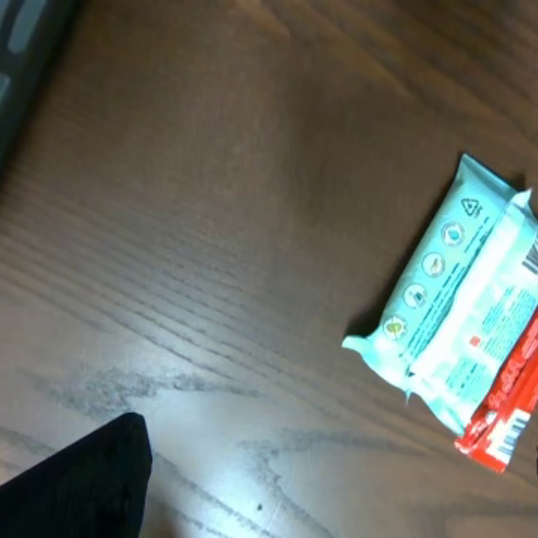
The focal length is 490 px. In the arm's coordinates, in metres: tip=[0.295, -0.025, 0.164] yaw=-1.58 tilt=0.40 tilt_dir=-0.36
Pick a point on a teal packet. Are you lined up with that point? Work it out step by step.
Teal packet: pixel (472, 284)
Going straight down, the gripper lands at: (292, 304)
Error right in the image ≈ 0.092 m
Error up in the image ≈ 0.014 m
Image right, in the arm's axes = (cos(yaw), sin(yaw)) = (cos(-1.58), sin(-1.58)) = (-0.009, -1.000)
Image up, in the arm's axes = (-sin(yaw), cos(yaw)) = (1.000, -0.009)
Move = error right × image right + error up × image up = 0.092 × (-0.009, -1.000) + 0.014 × (1.000, -0.009) = (0.013, -0.092) m
New position = tip + move = (0.295, -0.025) + (0.013, -0.092) = (0.308, -0.117) m
Length of the move = √(0.013² + (-0.092)²) = 0.093 m
Lined up (within 0.02 m)? 0.093 ≥ 0.02, so no
